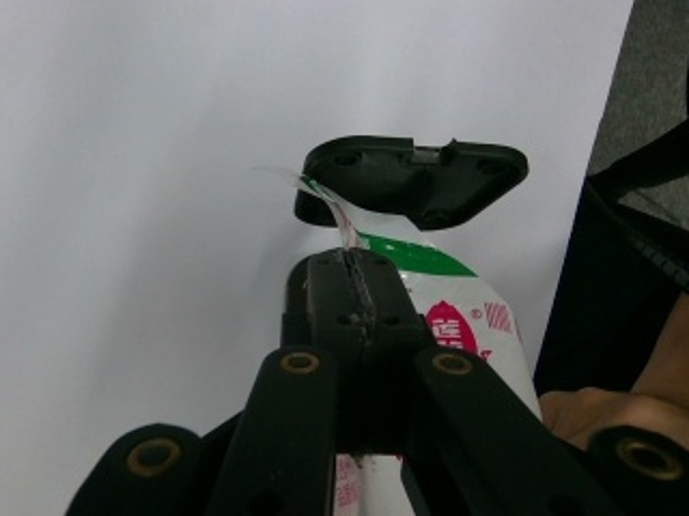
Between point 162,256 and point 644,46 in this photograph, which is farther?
point 644,46

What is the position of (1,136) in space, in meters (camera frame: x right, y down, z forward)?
(-0.206, -0.073, 0.263)

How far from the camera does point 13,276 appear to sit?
0.266 meters

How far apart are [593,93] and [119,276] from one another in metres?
0.336

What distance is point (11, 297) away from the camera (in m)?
0.266

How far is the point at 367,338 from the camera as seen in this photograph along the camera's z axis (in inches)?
3.35

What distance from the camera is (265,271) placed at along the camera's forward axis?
0.963ft

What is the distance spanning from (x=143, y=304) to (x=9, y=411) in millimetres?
103

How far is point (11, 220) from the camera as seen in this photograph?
0.870ft

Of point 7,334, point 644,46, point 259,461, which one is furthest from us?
point 644,46

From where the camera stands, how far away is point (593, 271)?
1.321 ft

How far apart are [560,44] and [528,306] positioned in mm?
178

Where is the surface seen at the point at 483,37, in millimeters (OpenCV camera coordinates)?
(91, -146, 316)

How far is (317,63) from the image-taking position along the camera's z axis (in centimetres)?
29.7

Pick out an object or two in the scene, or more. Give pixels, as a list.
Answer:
- bag (451,312)

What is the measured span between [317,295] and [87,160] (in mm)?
241

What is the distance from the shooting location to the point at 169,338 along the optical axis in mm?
283

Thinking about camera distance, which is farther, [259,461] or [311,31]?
[311,31]
